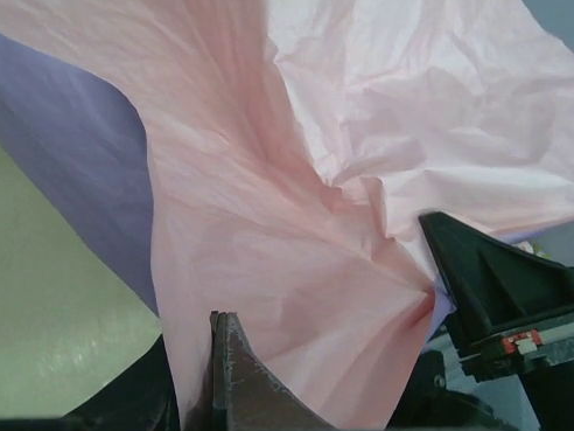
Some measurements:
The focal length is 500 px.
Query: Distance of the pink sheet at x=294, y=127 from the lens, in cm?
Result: 29.7 centimetres
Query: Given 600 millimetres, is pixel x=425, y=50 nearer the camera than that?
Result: Yes
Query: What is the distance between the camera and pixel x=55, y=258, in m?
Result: 0.367 metres
